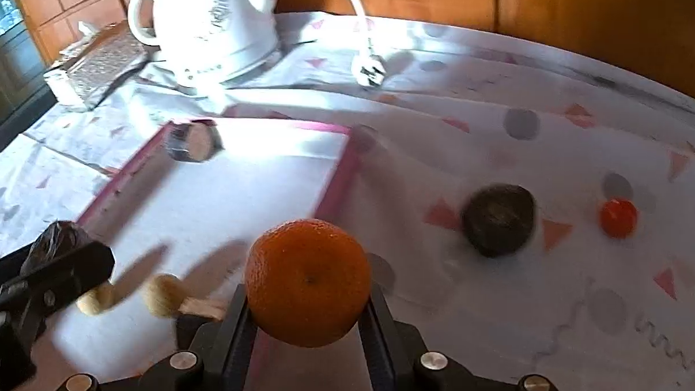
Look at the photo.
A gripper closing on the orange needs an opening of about 1.5 inches.
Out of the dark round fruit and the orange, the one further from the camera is the dark round fruit.
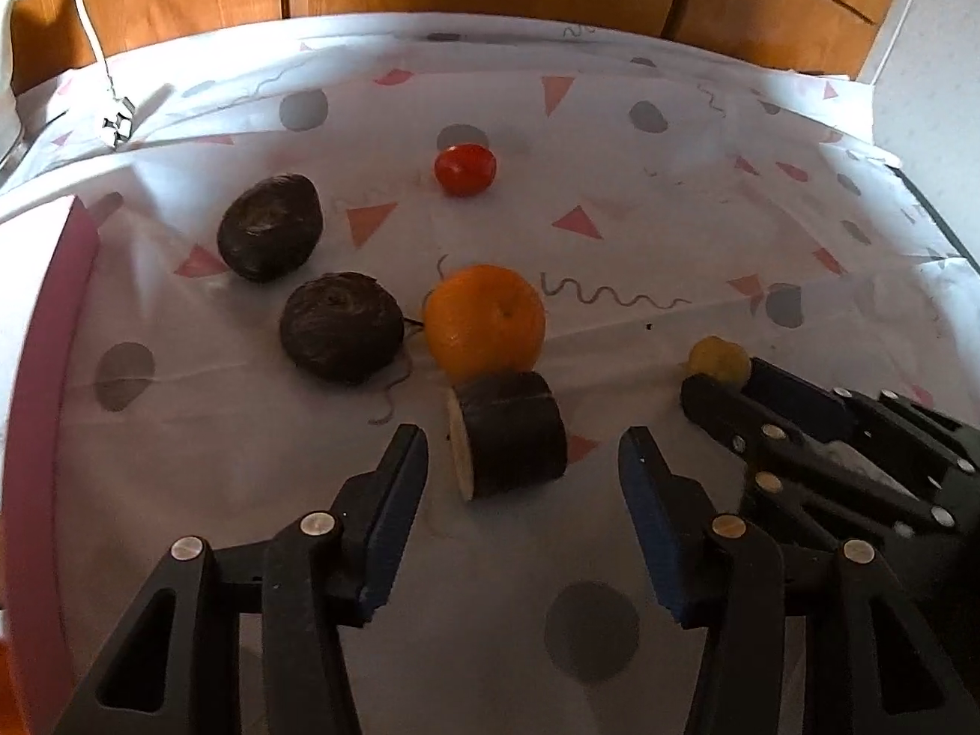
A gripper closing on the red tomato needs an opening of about 1.2 inches.
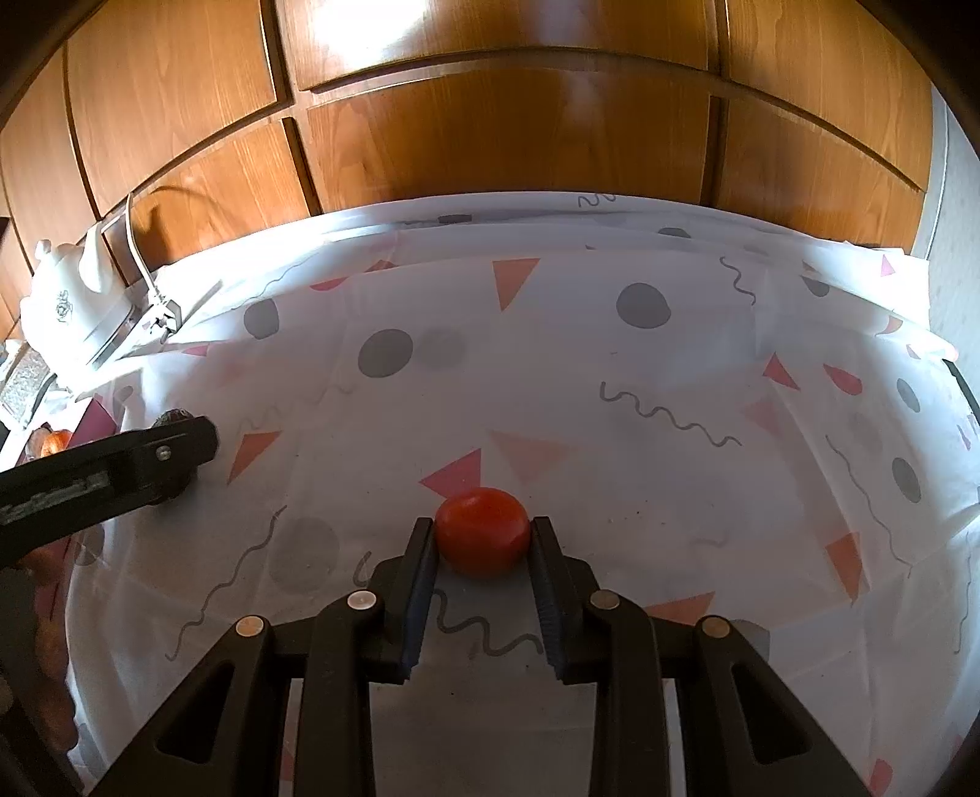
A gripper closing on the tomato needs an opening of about 1.1 inches.
